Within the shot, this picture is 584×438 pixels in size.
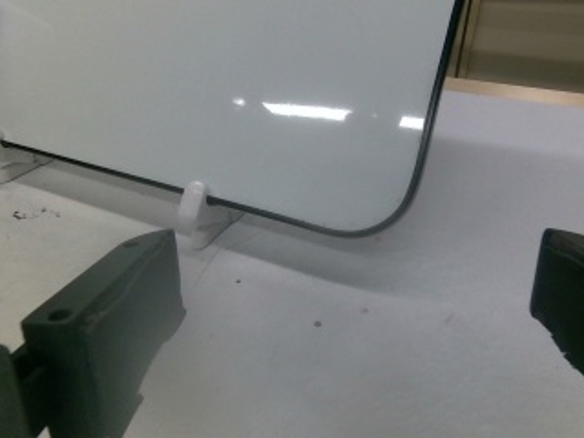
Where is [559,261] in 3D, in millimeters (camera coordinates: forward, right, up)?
(80, 57, -9)

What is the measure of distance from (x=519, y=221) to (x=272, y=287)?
0.470ft

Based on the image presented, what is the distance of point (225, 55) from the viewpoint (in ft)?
0.676

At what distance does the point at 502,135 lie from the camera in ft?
0.963

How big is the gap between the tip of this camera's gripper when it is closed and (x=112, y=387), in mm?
67

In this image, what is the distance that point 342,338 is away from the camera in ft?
0.545

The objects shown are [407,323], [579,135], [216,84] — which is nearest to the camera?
[407,323]

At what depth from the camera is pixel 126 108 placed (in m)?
0.230

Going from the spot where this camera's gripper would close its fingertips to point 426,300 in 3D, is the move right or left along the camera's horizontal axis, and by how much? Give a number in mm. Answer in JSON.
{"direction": "right", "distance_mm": 45}

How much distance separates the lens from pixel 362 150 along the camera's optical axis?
0.579 feet

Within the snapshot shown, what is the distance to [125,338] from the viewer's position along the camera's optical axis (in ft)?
0.239

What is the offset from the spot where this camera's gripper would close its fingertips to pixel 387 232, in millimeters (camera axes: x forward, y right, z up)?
(105, 36, -1)

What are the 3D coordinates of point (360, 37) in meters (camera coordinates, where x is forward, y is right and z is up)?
(0.180, 0.032, 0.083)

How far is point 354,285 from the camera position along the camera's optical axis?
0.188 m

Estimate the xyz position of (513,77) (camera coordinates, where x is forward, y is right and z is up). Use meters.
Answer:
(1.259, 0.736, 0.470)

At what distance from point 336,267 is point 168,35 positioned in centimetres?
15.5

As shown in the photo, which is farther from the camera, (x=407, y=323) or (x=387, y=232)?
(x=387, y=232)

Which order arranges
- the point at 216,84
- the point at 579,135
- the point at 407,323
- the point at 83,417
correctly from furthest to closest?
the point at 579,135 → the point at 216,84 → the point at 407,323 → the point at 83,417

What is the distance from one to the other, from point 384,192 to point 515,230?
0.093 metres

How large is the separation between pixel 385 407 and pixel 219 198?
4.80 inches

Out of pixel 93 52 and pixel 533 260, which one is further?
pixel 93 52

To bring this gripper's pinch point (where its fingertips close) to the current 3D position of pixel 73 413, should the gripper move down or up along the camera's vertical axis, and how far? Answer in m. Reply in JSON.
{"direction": "down", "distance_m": 0.024}

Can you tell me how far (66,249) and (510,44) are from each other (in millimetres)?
1409

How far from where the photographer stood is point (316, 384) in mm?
151

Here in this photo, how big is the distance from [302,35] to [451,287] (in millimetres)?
140

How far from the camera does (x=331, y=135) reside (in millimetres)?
182

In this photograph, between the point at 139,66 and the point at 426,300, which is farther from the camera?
the point at 139,66
